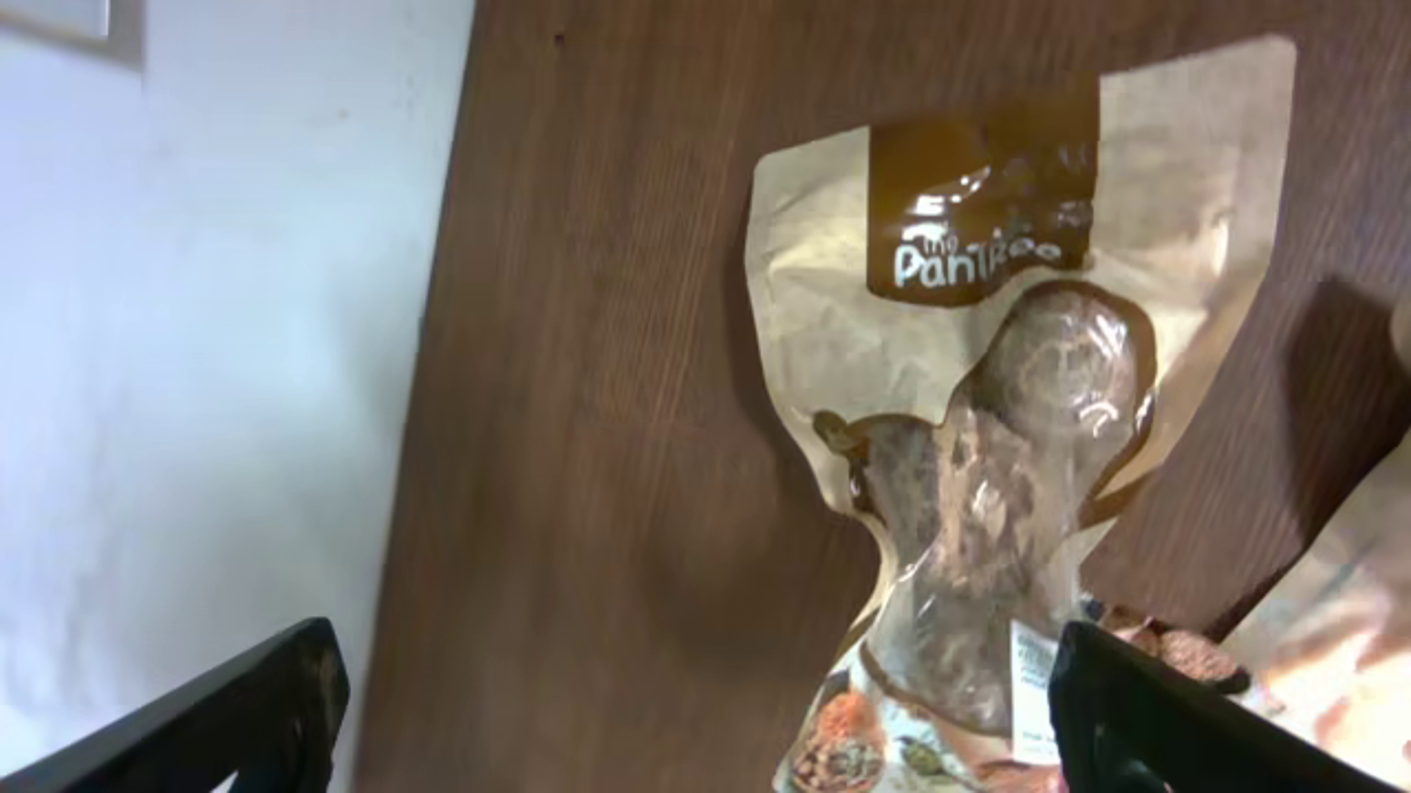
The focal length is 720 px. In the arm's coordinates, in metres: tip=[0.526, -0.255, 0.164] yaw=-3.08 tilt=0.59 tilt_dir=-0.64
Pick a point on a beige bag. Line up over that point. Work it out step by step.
Beige bag: pixel (1006, 256)
Going straight down, the gripper lands at: (896, 496)
Gap right in the picture ≈ 0.023 m
Gap up in the picture ≈ 0.070 m
Picture right, in the arm's axes = (cos(yaw), sin(yaw)) = (cos(-3.08), sin(-3.08)) = (-0.998, -0.062)
Picture up, in the arm's axes = (-sin(yaw), cos(yaw)) = (0.062, -0.998)
Move = gap right * picture right + gap up * picture up = 0.023 * (-0.998, -0.062) + 0.070 * (0.062, -0.998) = (-0.019, -0.071) m
Target = tip + move = (0.526, -0.255) + (-0.019, -0.071) = (0.507, -0.326) m
Length of the move = sqrt((-0.019)^2 + (-0.071)^2) = 0.073 m
Lined up before moving (within 0.02 m)? 0.073 >= 0.02, so no
